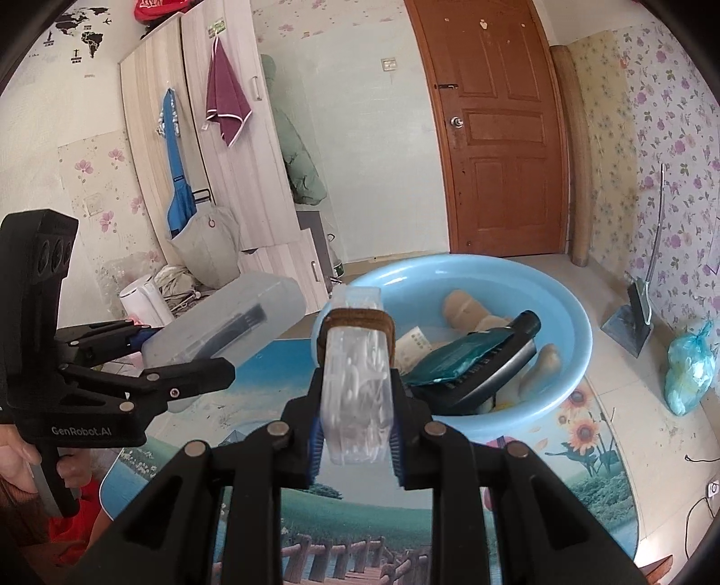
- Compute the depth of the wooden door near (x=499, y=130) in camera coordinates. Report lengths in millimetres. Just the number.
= 1199
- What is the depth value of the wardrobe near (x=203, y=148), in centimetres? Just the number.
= 80
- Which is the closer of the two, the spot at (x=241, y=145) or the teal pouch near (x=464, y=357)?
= teal pouch near (x=464, y=357)
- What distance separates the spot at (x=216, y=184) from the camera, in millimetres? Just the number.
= 884
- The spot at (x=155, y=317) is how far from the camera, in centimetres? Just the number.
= 61
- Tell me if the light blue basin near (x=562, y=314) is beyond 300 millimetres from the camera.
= no
